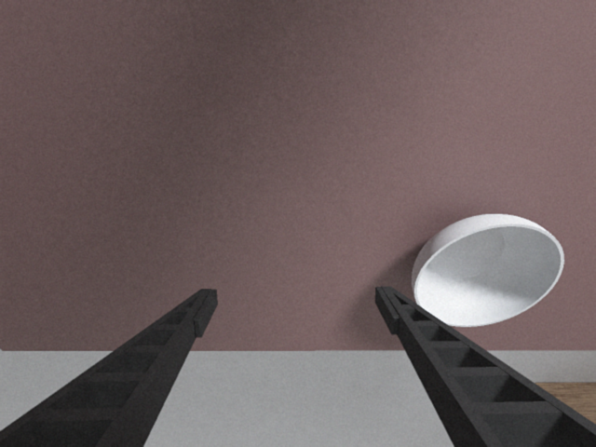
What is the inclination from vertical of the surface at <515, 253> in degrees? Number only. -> 51
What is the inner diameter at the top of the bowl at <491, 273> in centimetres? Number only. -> 8
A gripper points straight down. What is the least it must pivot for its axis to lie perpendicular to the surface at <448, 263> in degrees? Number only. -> 0
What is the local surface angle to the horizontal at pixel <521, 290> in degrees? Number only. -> 70
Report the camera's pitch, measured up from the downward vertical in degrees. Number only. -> 34
